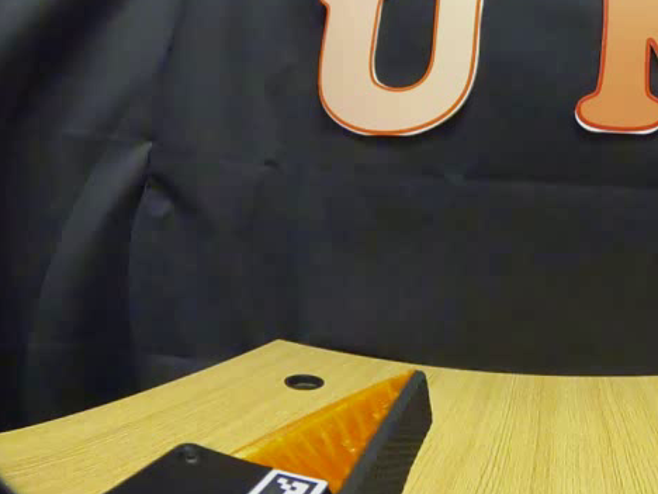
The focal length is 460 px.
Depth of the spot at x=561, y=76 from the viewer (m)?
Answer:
0.467 metres
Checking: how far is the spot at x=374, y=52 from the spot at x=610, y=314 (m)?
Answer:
0.526 metres
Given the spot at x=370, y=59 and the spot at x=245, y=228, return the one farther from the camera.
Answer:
the spot at x=245, y=228
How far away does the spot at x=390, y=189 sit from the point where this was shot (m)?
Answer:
0.607 metres
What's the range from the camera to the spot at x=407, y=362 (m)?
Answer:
0.658 metres
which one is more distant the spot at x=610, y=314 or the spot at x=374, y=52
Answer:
the spot at x=374, y=52
